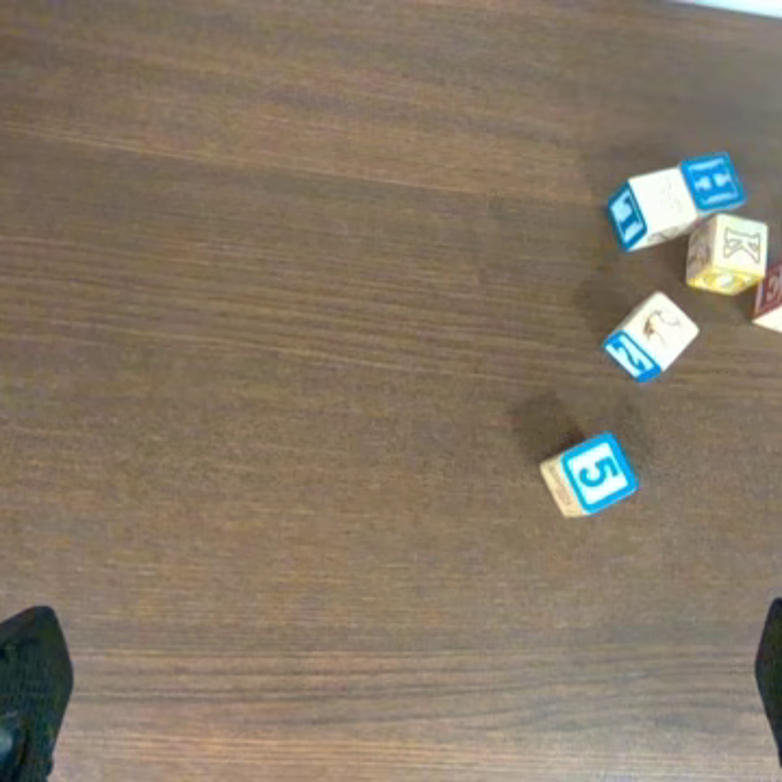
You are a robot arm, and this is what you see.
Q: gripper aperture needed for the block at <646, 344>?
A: 40 millimetres
